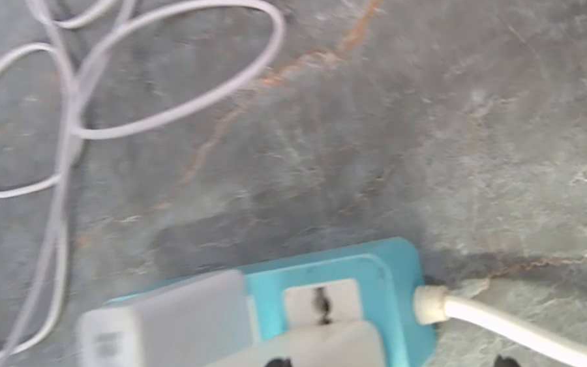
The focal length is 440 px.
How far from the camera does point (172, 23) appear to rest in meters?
0.256

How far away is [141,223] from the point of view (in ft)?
0.905

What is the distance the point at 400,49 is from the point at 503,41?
0.043 meters

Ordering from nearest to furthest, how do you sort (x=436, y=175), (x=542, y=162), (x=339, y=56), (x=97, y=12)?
(x=542, y=162) → (x=436, y=175) → (x=339, y=56) → (x=97, y=12)

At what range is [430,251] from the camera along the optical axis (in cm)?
17.7

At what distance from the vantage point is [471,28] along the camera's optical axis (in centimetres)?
16.1

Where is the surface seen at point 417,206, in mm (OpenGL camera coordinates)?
(53, -9, -179)

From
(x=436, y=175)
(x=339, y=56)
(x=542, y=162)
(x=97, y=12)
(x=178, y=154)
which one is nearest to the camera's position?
(x=542, y=162)

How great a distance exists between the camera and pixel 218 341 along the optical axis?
0.175 m

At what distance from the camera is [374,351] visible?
0.500 ft

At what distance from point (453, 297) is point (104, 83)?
9.24 inches

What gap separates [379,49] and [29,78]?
0.848 feet

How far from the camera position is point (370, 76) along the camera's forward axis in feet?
0.619

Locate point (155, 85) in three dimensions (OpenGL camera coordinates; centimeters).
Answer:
(-7.4, 5.3, -26.5)

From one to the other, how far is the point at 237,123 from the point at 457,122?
0.114m

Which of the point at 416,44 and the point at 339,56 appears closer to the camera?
the point at 416,44

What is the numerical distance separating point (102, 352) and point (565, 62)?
183 mm

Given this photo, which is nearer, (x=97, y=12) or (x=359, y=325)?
(x=359, y=325)

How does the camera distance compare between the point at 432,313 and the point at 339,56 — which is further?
the point at 339,56

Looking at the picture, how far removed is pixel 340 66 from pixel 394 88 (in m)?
0.028

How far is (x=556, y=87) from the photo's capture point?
144 mm

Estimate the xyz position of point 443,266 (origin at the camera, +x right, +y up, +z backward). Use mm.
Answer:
(62, -32, -174)

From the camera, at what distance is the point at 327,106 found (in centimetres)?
20.2
